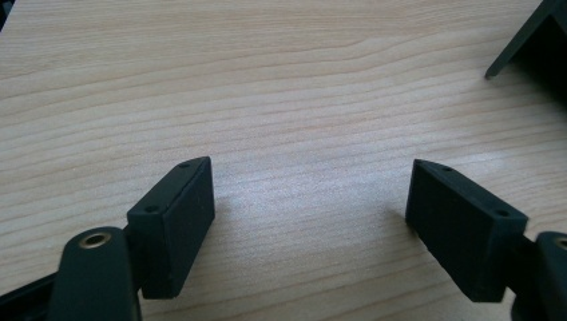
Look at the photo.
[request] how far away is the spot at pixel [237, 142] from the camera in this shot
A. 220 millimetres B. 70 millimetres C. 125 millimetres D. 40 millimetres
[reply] C. 125 millimetres
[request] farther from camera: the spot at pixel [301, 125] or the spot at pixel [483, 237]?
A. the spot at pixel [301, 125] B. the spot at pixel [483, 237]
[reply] A. the spot at pixel [301, 125]
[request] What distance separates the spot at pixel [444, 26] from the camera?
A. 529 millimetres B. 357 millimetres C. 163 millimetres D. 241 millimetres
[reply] C. 163 millimetres
